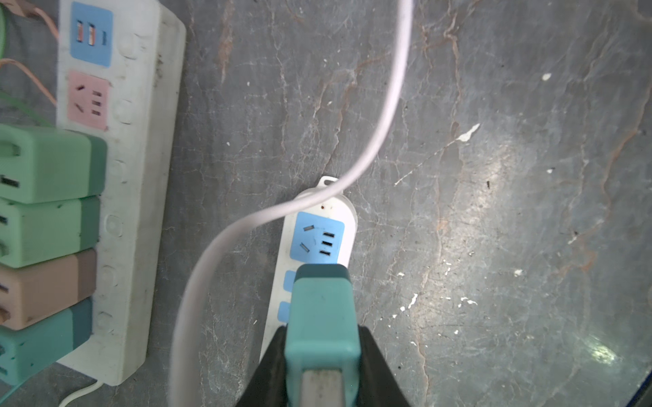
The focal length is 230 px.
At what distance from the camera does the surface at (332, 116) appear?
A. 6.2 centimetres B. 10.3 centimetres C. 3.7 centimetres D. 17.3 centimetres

D. 17.3 centimetres

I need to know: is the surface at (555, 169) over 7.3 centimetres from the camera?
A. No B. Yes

B. Yes

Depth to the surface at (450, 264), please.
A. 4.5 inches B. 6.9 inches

B. 6.9 inches

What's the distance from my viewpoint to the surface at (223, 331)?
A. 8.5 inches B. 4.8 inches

A. 8.5 inches

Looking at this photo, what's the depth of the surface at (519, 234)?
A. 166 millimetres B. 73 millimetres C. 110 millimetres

A. 166 millimetres

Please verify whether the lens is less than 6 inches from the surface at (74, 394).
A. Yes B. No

B. No

